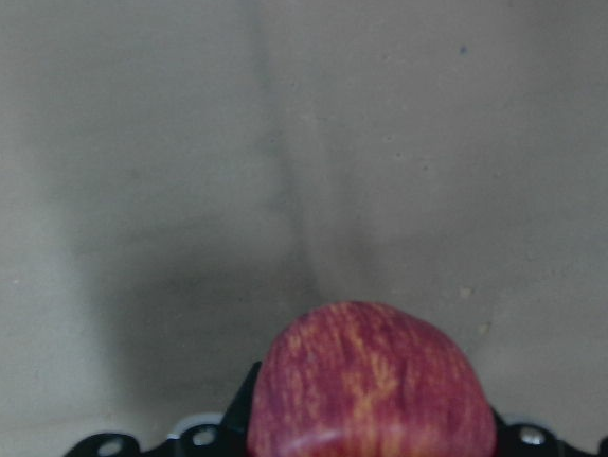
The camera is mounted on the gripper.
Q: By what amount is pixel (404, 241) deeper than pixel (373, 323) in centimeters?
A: 3.9 cm
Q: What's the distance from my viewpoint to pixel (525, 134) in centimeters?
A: 14.4 cm
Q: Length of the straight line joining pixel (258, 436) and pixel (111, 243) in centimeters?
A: 8.9 cm
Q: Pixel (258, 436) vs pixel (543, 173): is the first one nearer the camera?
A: yes
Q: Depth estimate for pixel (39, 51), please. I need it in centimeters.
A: 15.2 cm
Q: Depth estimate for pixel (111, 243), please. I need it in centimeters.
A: 16.3 cm
